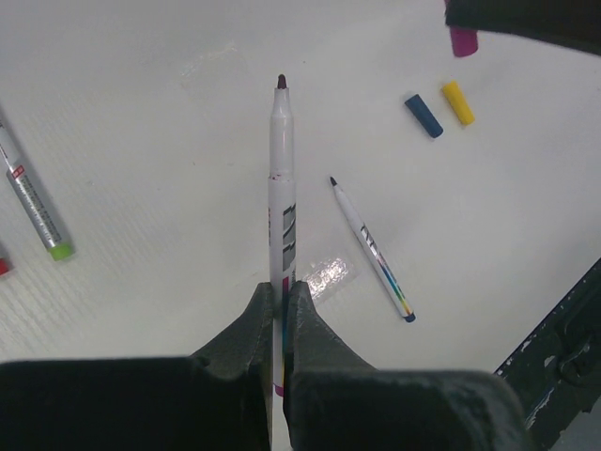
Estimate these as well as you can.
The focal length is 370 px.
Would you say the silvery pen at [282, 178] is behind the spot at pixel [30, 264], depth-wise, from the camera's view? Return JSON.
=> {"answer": false}
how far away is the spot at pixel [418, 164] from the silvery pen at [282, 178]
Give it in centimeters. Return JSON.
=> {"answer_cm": 21.5}
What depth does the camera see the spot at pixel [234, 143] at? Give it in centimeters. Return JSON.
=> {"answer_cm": 24.5}
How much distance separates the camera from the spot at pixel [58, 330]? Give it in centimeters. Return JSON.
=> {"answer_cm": 20.4}
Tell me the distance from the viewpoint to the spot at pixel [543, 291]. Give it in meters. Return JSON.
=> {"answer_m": 0.381}
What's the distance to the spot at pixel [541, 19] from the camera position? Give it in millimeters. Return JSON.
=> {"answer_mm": 130}
